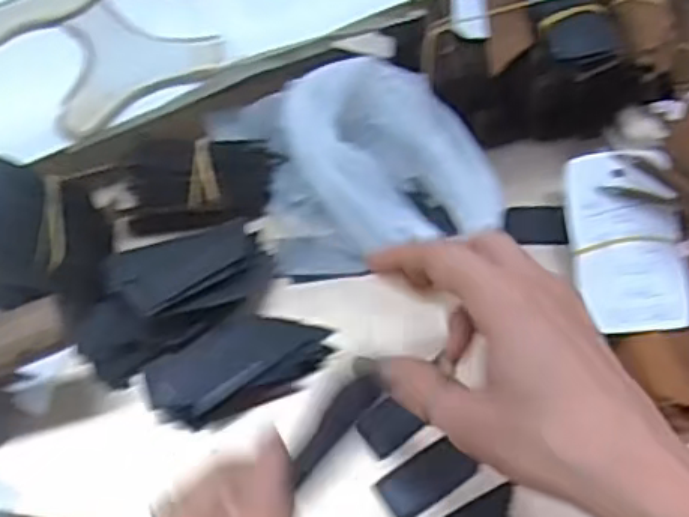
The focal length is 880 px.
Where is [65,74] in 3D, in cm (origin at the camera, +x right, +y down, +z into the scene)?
(-14.7, -9.7, 46.1)

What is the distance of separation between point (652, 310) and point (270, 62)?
0.766ft

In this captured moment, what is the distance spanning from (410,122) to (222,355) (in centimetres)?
15.8

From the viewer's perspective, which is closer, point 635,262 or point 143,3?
point 635,262

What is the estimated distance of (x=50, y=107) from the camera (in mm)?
453

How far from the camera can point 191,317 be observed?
0.423m

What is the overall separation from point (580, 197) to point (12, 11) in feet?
1.069

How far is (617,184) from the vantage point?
45.1 centimetres

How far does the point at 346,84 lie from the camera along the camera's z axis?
0.462 meters

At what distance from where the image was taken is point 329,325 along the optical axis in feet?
1.422

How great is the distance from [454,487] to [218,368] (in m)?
0.120

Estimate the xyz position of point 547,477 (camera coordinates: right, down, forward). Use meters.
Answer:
(0.071, 0.076, 0.308)

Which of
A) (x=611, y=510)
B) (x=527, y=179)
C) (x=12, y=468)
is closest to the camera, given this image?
(x=611, y=510)

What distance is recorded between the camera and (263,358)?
410mm

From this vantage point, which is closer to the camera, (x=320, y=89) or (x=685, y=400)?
(x=685, y=400)

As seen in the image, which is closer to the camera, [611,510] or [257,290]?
[611,510]

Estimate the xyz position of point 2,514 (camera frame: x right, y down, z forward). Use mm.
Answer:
(-151, 113, 385)

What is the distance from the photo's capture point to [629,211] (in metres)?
0.444

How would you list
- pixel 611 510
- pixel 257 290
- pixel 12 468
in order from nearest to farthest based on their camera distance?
1. pixel 611 510
2. pixel 12 468
3. pixel 257 290

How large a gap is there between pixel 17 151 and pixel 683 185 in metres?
0.336

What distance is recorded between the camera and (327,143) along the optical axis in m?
0.434

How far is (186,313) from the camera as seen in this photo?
1.379ft

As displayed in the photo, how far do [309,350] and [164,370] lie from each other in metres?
0.069
